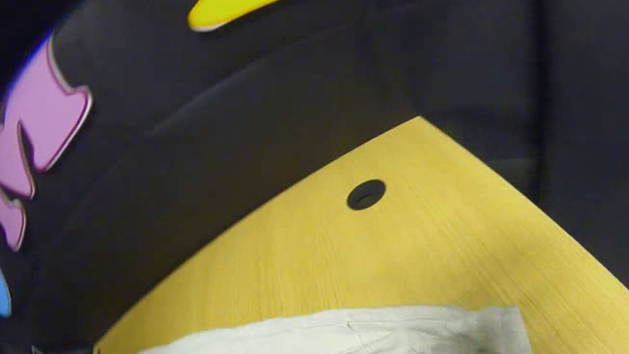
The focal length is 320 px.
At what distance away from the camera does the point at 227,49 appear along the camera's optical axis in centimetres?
29.9

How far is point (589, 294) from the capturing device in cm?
12.9

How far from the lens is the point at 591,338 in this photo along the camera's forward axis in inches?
4.18

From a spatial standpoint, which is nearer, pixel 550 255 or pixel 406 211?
pixel 550 255

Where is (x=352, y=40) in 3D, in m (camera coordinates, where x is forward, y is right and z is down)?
(0.332, 0.027, -0.181)

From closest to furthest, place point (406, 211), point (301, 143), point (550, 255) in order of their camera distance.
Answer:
1. point (550, 255)
2. point (406, 211)
3. point (301, 143)

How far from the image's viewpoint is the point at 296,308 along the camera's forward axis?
277 millimetres

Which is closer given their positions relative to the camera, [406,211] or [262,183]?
[406,211]

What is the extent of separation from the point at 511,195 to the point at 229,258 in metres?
0.376

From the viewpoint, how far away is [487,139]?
18.35 inches

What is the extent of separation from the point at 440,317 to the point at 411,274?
0.195 feet

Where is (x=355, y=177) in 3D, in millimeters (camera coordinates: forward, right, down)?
(412, 55, 0)

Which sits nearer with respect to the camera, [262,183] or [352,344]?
[352,344]

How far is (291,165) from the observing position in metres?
0.448

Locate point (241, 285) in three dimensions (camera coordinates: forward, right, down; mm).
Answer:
(362, -101, 144)

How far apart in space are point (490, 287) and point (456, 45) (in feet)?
1.162

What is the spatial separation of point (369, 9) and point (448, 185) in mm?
252

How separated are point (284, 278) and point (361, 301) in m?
0.113

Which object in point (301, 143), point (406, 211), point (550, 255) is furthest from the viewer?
point (301, 143)

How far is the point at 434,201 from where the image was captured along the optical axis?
11.61 inches

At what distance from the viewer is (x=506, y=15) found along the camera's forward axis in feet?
1.047

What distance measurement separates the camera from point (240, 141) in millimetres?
385

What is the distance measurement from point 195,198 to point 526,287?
418mm
